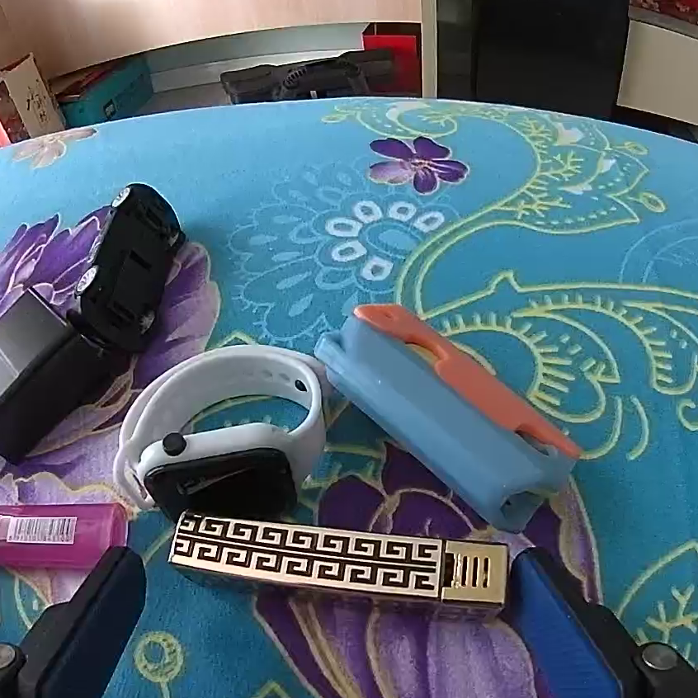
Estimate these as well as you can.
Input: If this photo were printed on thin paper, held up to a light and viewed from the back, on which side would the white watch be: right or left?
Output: right
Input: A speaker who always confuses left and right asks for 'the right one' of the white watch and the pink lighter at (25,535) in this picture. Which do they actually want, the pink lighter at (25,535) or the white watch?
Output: the pink lighter
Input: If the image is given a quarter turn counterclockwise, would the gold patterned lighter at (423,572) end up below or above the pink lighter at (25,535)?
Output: above
